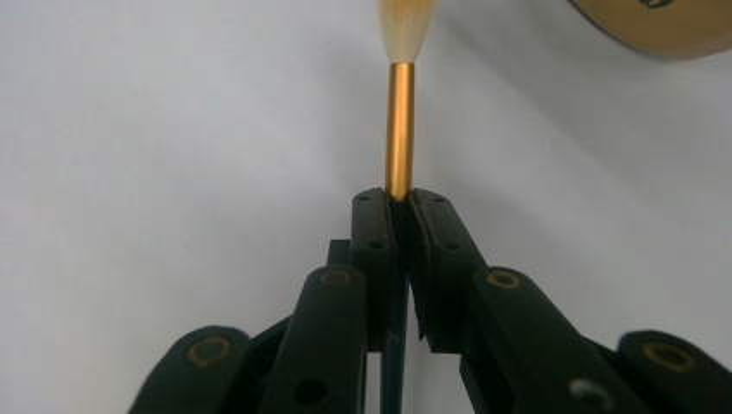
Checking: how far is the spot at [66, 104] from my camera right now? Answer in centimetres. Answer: Around 14.0 centimetres.
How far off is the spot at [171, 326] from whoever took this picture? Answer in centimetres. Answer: Around 14.2 centimetres.
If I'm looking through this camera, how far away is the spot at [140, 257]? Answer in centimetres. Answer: Around 14.1 centimetres.
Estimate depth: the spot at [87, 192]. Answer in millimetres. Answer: Around 141 millimetres.
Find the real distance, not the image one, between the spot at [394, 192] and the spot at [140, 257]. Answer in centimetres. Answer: Around 10.8 centimetres.
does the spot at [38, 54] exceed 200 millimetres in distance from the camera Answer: No.
